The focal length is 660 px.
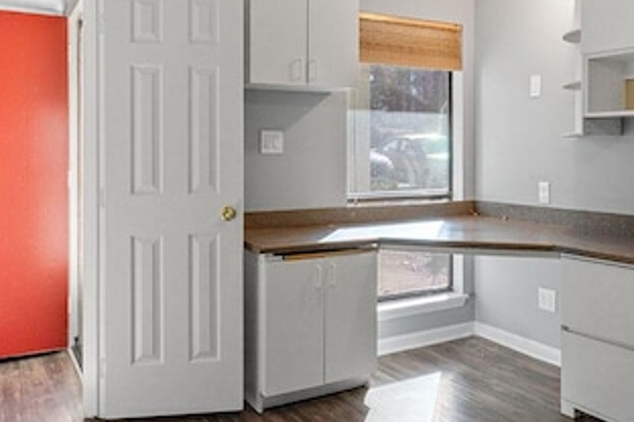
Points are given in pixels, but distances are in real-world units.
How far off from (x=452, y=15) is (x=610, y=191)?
1663mm

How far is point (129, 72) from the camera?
3.15 metres

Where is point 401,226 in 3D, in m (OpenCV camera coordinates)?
(0.51, 0.09, 3.88)

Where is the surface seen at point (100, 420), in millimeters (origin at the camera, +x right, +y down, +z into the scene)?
(-1003, 987, 3323)

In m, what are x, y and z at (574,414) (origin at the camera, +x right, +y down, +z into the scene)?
(1.24, 0.98, 3.10)

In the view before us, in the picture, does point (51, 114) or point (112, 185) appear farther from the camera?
point (51, 114)

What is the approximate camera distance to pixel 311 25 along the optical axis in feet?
11.6

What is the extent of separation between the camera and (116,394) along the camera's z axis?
3273 millimetres

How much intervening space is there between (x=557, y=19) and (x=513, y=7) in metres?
0.41

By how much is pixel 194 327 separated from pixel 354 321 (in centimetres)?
80

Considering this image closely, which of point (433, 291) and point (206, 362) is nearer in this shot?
point (206, 362)

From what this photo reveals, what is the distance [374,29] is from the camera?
4.12 meters

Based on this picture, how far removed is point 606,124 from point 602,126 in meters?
0.02

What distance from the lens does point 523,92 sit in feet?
13.3

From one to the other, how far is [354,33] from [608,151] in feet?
5.10

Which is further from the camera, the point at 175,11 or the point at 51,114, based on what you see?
the point at 51,114

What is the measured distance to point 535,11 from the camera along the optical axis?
12.8 feet

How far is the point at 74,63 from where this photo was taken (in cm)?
414

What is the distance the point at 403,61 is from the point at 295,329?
1.92 m

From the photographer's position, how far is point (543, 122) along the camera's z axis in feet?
12.8

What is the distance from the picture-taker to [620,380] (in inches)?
110
